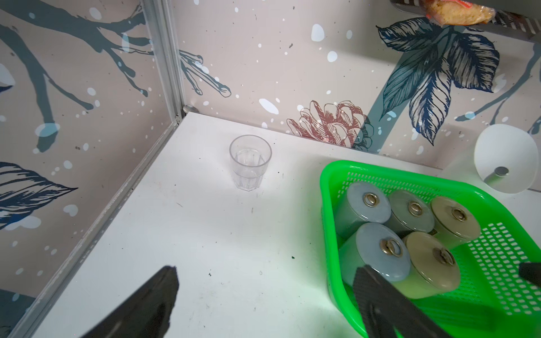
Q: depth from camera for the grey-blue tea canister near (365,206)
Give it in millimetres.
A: 320 mm
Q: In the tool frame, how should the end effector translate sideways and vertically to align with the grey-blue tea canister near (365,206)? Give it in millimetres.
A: 166 mm to the right / 114 mm down
